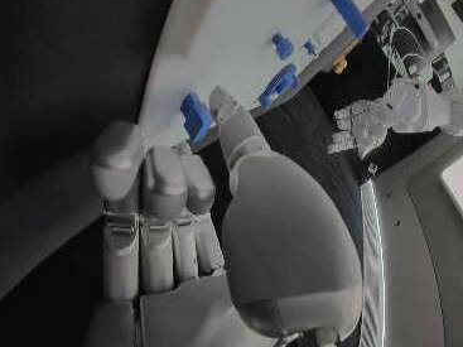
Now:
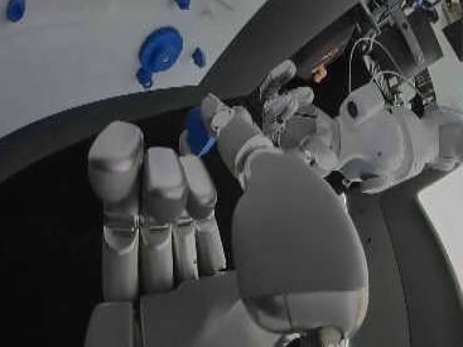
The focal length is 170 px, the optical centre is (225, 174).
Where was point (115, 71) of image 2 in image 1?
[250, 98]
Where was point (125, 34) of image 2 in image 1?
[271, 73]
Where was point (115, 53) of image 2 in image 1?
[259, 85]
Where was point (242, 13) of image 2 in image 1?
[321, 49]
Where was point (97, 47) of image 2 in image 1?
[256, 81]
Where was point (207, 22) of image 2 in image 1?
[304, 59]
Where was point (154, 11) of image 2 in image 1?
[290, 58]
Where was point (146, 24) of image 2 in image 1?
[282, 66]
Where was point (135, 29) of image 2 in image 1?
[276, 69]
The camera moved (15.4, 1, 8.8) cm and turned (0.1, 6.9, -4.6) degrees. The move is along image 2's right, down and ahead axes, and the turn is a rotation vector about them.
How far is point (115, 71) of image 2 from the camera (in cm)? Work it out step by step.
Same point in image 1: (250, 98)
Lens distortion: too large to triangulate
Depth by eye ≈ 17.1 cm
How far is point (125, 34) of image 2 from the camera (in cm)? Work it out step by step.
Same point in image 1: (271, 73)
Lens distortion: too large to triangulate
Depth by eye ≈ 14.0 cm
